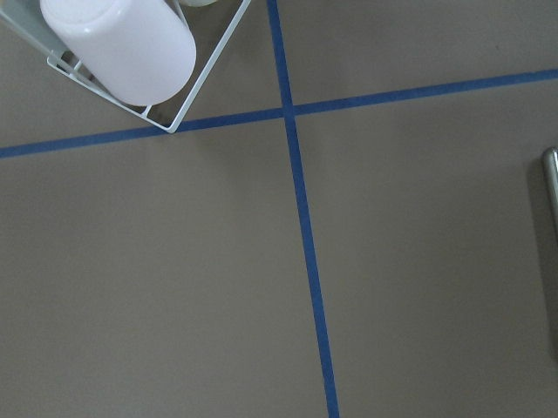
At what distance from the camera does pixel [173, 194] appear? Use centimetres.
The depth is 37.7 centimetres.
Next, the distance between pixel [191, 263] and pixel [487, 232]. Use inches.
Just about 10.8 inches.
